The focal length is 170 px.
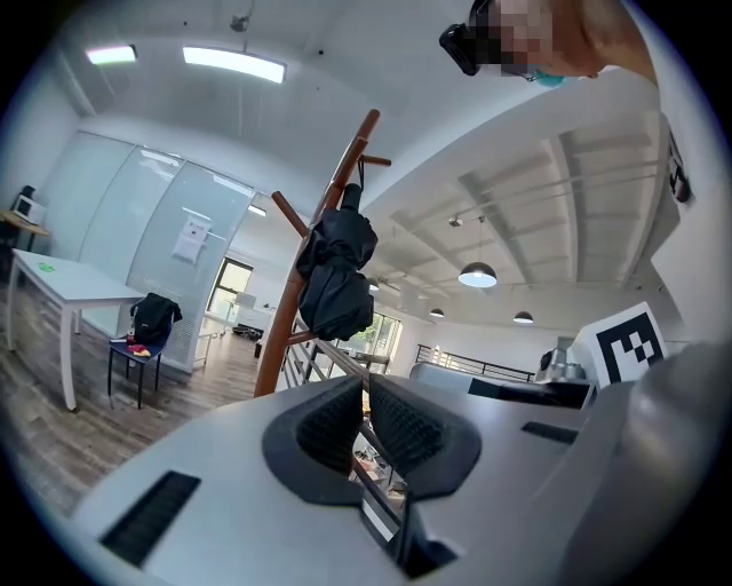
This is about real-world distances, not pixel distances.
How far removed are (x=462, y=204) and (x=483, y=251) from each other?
148.9cm

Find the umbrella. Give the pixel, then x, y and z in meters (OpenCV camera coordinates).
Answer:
(335, 282), at (-0.037, -0.009, 0.208)

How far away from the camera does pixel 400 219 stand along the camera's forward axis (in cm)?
365.4

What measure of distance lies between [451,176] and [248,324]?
201.41 inches

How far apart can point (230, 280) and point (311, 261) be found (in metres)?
5.24

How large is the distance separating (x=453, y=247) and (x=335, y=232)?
4.41 meters

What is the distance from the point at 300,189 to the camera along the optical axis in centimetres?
228.0

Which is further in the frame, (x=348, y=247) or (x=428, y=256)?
(x=428, y=256)

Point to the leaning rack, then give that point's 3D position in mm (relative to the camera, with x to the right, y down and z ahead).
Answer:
(279, 330), at (-126, 59, 233)

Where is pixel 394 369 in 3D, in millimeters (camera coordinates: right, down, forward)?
(1097, 3132, 6406)

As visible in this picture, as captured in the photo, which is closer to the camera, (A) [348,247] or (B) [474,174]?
(A) [348,247]

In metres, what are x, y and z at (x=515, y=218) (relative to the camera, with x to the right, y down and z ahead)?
(2.784, -1.344, 2.496)

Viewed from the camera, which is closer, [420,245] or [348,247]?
[348,247]

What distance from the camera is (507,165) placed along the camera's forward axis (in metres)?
1.78

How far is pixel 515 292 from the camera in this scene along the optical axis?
423.6 cm

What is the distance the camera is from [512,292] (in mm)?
4290

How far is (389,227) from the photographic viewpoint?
12.788 feet

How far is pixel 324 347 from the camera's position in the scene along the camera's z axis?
4.251ft

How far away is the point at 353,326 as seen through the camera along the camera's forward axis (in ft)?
0.70
